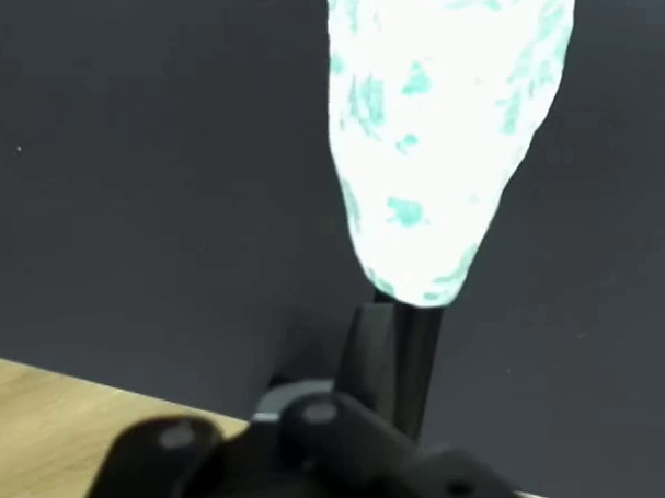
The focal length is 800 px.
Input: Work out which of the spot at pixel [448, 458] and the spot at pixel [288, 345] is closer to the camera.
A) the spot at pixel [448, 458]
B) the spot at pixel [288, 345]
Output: A) the spot at pixel [448, 458]
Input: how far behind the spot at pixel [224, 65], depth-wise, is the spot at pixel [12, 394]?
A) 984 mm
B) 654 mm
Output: A) 984 mm
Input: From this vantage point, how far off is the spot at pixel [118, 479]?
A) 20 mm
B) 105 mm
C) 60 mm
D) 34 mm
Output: B) 105 mm
